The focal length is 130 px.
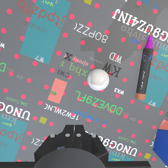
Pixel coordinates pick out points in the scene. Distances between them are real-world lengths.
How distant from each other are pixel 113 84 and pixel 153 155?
0.630 ft

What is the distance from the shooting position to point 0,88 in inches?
9.91

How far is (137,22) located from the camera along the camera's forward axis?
0.246 metres

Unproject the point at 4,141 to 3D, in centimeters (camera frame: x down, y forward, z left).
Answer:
(12.0, 27.0, 16.5)

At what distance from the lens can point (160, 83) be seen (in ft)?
0.879

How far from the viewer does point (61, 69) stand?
252 mm

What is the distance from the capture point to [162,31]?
0.251 metres

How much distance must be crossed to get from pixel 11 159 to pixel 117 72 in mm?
288

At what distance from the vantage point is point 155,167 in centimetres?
30.1

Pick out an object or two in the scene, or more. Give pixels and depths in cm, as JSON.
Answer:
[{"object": "ball", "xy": [98, 79], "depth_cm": 21.9}, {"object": "marker", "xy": [145, 69], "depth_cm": 24.4}]

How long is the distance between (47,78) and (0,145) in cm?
17.2

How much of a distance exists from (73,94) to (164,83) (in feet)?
0.615

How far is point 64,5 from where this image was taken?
23.4 centimetres

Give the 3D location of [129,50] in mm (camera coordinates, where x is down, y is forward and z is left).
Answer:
(-65, 253, -89)

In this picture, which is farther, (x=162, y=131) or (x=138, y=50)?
(x=162, y=131)

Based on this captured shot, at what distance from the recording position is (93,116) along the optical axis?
10.70 inches
